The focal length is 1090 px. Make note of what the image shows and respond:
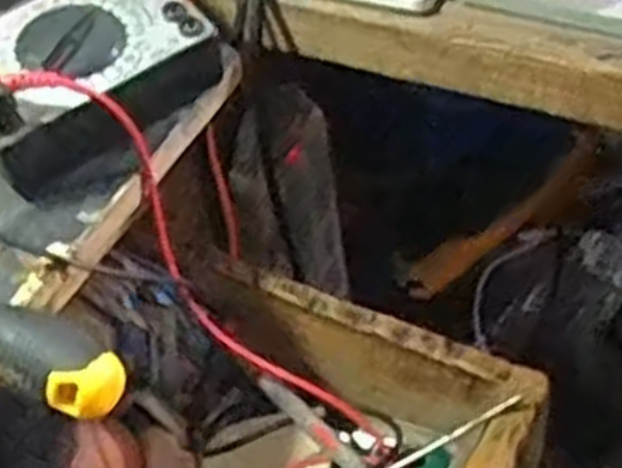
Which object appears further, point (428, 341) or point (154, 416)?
point (154, 416)

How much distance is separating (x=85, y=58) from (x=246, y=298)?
0.142 metres

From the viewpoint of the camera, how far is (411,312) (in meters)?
0.853

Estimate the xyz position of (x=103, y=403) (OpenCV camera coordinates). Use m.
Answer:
(-0.072, 0.058, 0.381)

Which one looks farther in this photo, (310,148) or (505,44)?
(310,148)

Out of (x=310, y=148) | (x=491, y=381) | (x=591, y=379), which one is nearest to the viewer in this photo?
(x=491, y=381)

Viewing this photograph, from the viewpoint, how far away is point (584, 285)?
2.448 feet

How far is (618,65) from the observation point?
467 mm

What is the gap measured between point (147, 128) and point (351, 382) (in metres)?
0.166

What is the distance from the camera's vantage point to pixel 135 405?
562mm

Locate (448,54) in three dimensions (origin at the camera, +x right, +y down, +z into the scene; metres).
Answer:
(0.063, -0.083, 0.498)

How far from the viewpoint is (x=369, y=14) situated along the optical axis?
51.0 centimetres

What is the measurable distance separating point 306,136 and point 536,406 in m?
0.250

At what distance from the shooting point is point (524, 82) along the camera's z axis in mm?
489

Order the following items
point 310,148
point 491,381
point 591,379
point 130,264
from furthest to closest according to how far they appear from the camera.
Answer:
point 591,379
point 310,148
point 130,264
point 491,381

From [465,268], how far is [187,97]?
400 mm

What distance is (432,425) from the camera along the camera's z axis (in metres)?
0.536

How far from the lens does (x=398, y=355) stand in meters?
0.503

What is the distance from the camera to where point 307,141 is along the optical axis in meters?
0.659

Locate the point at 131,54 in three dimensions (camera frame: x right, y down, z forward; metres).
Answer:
(-0.076, -0.076, 0.459)

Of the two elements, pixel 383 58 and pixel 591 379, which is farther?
pixel 591 379

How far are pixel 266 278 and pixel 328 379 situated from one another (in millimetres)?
66

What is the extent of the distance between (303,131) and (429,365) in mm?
203
